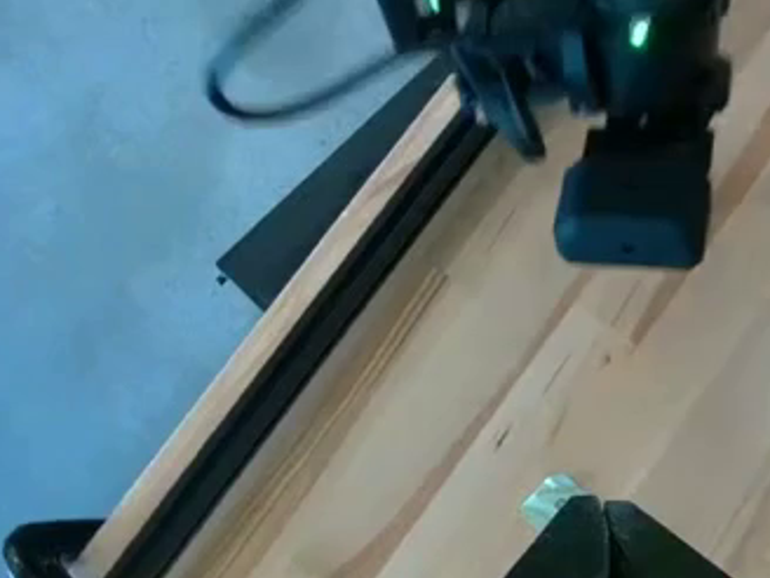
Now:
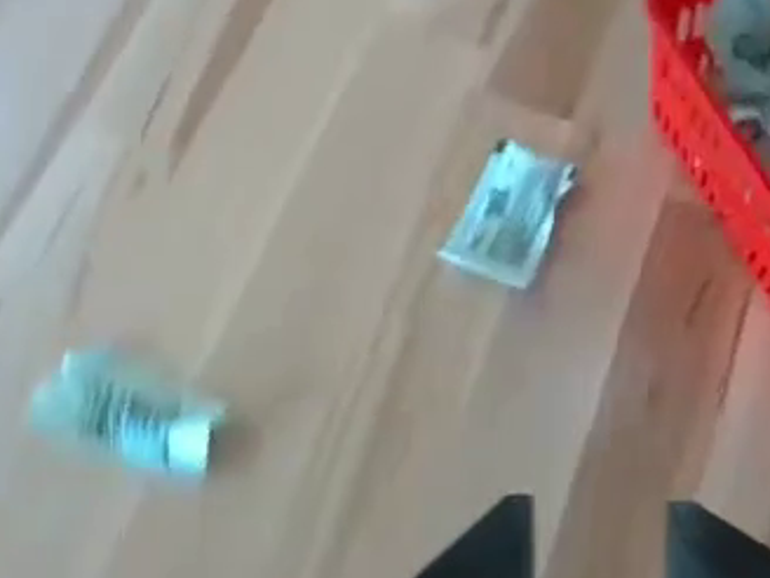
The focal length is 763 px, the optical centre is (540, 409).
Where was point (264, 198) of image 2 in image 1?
[683, 392]
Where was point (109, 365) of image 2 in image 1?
[569, 485]
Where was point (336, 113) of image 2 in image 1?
[742, 339]
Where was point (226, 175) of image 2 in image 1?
[661, 368]
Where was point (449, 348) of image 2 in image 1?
out of view
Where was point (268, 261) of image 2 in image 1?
[678, 439]
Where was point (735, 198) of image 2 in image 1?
out of view
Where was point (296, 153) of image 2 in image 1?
[710, 364]
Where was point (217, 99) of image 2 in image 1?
[665, 309]
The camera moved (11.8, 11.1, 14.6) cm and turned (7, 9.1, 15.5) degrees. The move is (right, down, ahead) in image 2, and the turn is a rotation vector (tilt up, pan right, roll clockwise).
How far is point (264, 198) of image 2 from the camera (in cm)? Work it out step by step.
Same point in image 1: (683, 392)
Lens distortion: small
Corrected for the turn = (683, 392) rotated by (-7, -9.1, -15.5) degrees = (565, 463)
Shift in x = 565 − 264 = 301 px
Pixels from centre = 565 − 540 = 25 px
Depth = (focal length × move right − pixels from centre × move ahead) / shift = (763 × 11.8 − 25 × 14.6) / 301 = (9003.4 − 365) / 301 = 8638.4 / 301 = 28.7 cm
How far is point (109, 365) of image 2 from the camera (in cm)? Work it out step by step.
Same point in image 1: (569, 485)
Lens distortion: small
Corrected for the turn = (569, 485) rotated by (-7, -9.1, -15.5) degrees = (481, 586)
Shift in x = 481 − 109 = 372 px
Pixels from centre = 481 − 540 = -59 px
Depth = (focal length × move right − pixels from centre × move ahead) / shift = (763 × 11.8 − (-59) × 14.6) / 372 = (9003.4 − (-861.4)) / 372 = 9864.8 / 372 = 26.5 cm
